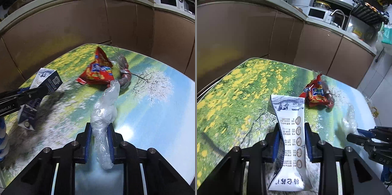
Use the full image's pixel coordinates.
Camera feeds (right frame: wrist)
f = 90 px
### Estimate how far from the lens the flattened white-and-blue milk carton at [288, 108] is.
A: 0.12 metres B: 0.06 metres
A

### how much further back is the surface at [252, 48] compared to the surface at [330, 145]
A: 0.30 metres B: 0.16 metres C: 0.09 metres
A

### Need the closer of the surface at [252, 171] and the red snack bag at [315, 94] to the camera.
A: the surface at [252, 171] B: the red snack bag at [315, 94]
A

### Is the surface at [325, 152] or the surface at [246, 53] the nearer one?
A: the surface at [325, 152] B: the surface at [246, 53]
A

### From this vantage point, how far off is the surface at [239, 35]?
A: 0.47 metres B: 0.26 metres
B

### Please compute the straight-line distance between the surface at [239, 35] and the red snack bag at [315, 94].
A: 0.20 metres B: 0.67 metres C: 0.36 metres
C

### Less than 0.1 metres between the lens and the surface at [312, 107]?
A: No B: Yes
A

